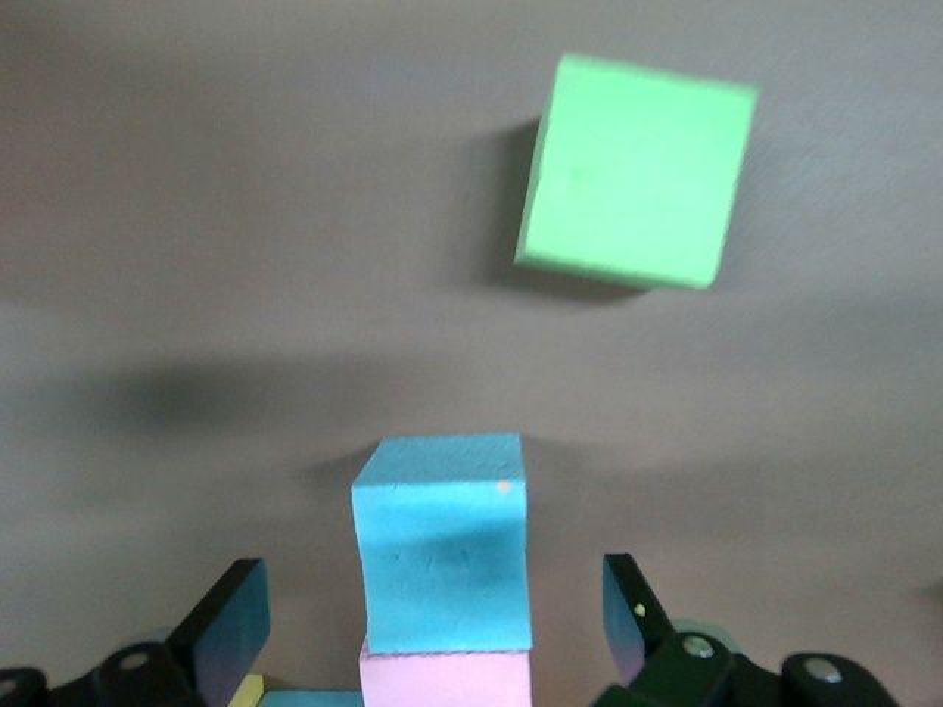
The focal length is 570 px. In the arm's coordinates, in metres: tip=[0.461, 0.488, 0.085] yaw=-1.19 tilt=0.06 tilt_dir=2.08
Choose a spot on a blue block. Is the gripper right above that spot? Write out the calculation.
Blue block: at (439, 501)
Spot straight below the gripper: (444, 536)
Error right in the image ≈ -0.001 m
Error up in the image ≈ 0.011 m
Image right, in the arm's axes = (cos(yaw), sin(yaw)) = (cos(-1.19), sin(-1.19)) = (0.372, -0.928)
Image up, in the arm's axes = (-sin(yaw), cos(yaw)) = (0.928, 0.372)
Move = error right × image right + error up × image up = -0.001 × (0.372, -0.928) + 0.011 × (0.928, 0.372) = (0.010, 0.005) m
Goal = tip + move = (0.461, 0.488) + (0.010, 0.005) = (0.471, 0.493) m
Length of the move = √(0.010² + 0.005²) = 0.011 m
Lined up (within 0.02 m)? 0.011 < 0.02, so yes
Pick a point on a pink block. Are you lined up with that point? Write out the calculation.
Pink block: at (479, 678)
Spot straight below the gripper: (444, 536)
Error right in the image ≈ 0.011 m
Error up in the image ≈ -0.051 m
Image right, in the arm's axes = (cos(yaw), sin(yaw)) = (cos(-1.19), sin(-1.19)) = (0.372, -0.928)
Image up, in the arm's axes = (-sin(yaw), cos(yaw)) = (0.928, 0.372)
Move = error right × image right + error up × image up = 0.011 × (0.372, -0.928) + (-0.051) × (0.928, 0.372) = (-0.043, -0.029) m
Goal = tip + move = (0.461, 0.488) + (-0.043, -0.029) = (0.418, 0.459) m
Length of the move = √((-0.043)² + (-0.029)²) = 0.052 m
Lined up (within 0.02 m)? 0.052 ≥ 0.02, so no
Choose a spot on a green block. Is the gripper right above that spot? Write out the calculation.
Green block: at (640, 150)
Spot straight below the gripper: (444, 536)
Error right in the image ≈ 0.061 m
Error up in the image ≈ 0.119 m
Image right, in the arm's axes = (cos(yaw), sin(yaw)) = (cos(-1.19), sin(-1.19)) = (0.372, -0.928)
Image up, in the arm's axes = (-sin(yaw), cos(yaw)) = (0.928, 0.372)
Move = error right × image right + error up × image up = 0.061 × (0.372, -0.928) + 0.119 × (0.928, 0.372) = (0.133, -0.012) m
Goal = tip + move = (0.461, 0.488) + (0.133, -0.012) = (0.594, 0.476) m
Length of the move = √(0.133² + (-0.012)²) = 0.134 m
Lined up (within 0.02 m)? 0.134 ≥ 0.02, so no
